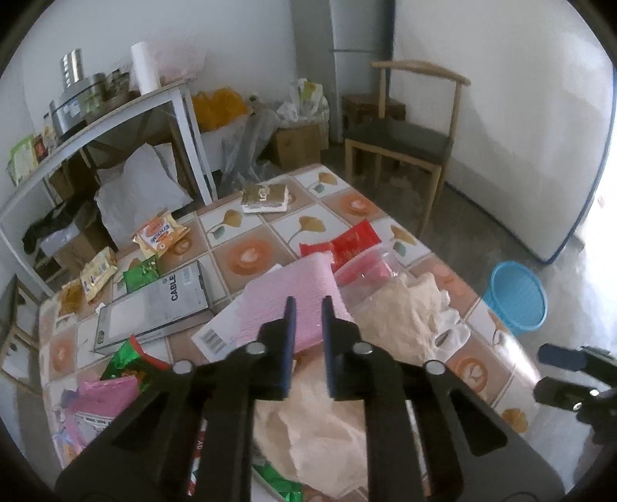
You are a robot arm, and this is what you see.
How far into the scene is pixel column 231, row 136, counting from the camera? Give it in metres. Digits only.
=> 1.31
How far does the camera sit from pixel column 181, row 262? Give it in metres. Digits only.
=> 0.33
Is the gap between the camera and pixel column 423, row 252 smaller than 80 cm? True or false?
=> true
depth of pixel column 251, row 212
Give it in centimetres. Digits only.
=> 40
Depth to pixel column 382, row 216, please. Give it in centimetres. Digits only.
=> 38
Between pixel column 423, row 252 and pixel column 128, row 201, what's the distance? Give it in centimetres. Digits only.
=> 137
